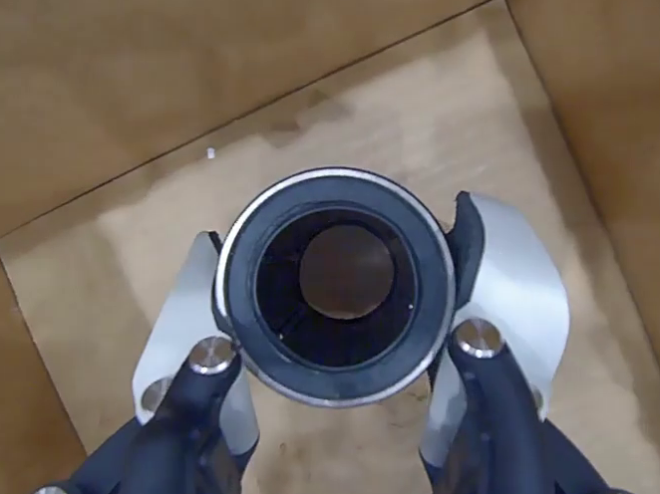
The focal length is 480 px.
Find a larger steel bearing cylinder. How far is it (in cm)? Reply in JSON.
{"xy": [334, 292], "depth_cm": 14.0}
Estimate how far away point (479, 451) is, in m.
0.073
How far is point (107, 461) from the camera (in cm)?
8.1
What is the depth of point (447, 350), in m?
0.090
